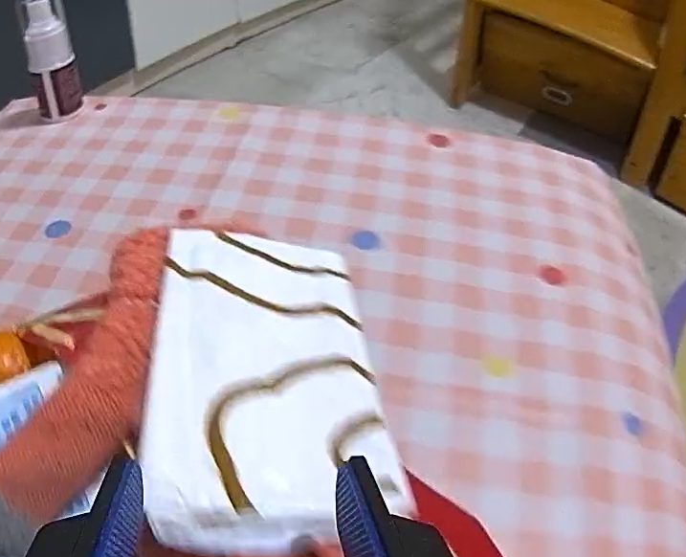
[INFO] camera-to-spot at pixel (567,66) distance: 1.220 m
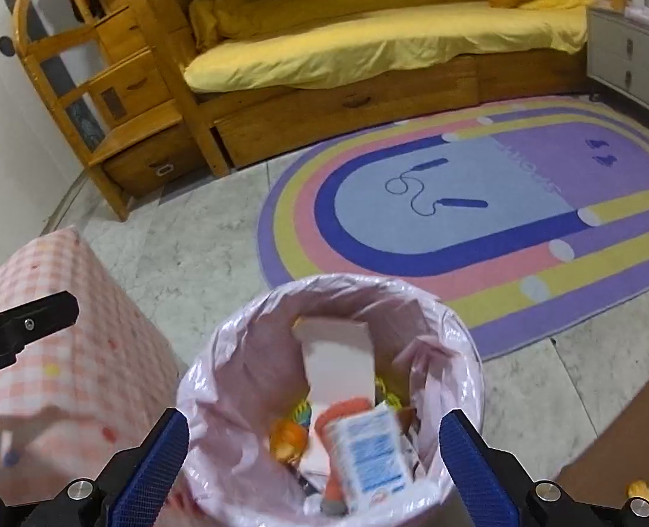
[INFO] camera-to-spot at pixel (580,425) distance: 0.423 m
